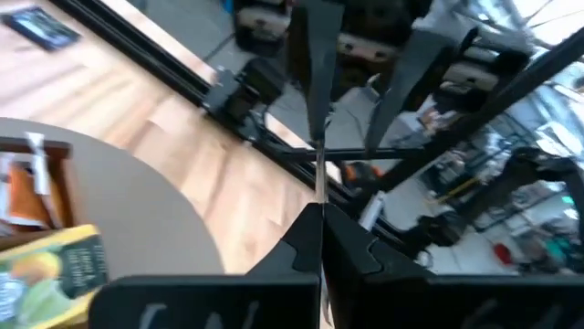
Is point (292, 26) located more distant from the camera compared to point (175, 82)? Answer yes or no.
No.

For the log: distance between point (105, 92) and point (273, 51)? Measure in centimetres.
33.6

Distance between point (292, 26) and point (175, 82) please
Measure in centimetres.
43.6

In this picture, how far from the camera is point (71, 270)? Measure in centimetres.
21.4

